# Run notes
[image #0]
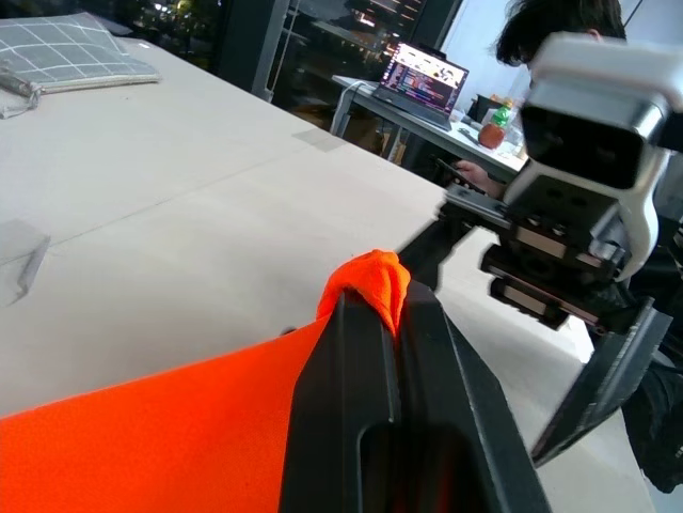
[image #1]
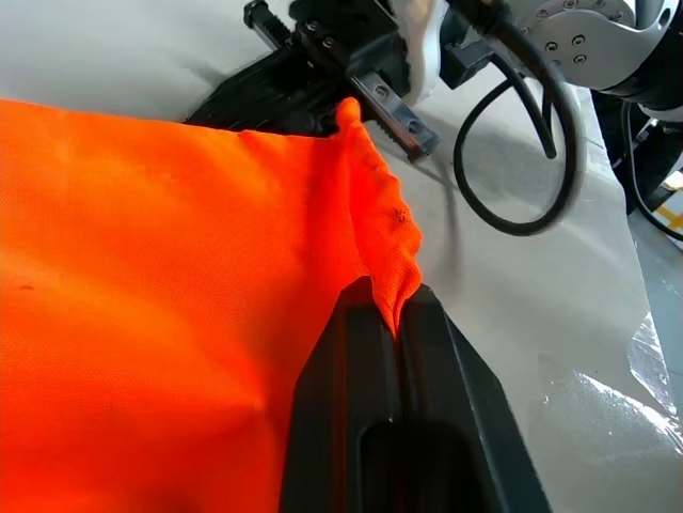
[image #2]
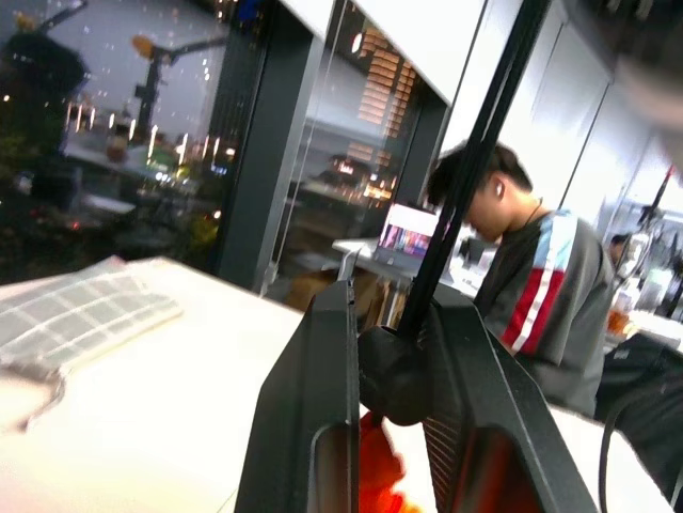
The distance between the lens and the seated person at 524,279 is 93 cm.
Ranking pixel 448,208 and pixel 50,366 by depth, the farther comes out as pixel 50,366.
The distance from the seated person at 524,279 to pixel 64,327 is 86 cm.
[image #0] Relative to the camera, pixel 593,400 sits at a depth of 13 cm.
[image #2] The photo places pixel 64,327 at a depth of 44 cm.
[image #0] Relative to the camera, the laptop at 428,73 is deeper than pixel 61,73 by 112 cm.
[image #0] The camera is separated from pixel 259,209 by 38 cm.
